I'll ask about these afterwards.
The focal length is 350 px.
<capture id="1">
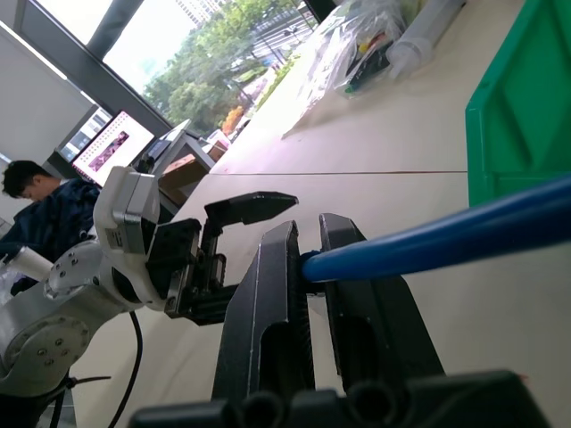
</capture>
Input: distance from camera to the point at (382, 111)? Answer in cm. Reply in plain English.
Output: The depth is 42.5 centimeters.
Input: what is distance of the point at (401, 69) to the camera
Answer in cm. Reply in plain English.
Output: Roughly 43.5 centimeters.
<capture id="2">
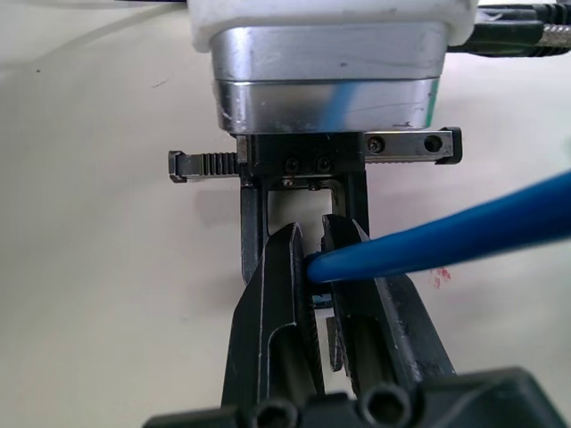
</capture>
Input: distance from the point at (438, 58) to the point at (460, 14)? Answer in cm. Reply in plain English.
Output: Looks like 0.8 centimeters.
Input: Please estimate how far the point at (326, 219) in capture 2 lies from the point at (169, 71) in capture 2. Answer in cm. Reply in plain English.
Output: I'd say 13.8 centimeters.
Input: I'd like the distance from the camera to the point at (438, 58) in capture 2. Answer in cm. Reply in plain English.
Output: 7.0 centimeters from the camera.
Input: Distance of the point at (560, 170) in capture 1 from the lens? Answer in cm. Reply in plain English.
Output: About 21.9 centimeters.
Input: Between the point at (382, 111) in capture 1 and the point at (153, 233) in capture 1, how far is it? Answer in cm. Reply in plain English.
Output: Close to 31.2 centimeters.
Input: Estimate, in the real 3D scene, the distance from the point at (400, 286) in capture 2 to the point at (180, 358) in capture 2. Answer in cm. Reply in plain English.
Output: Looks like 10.8 centimeters.
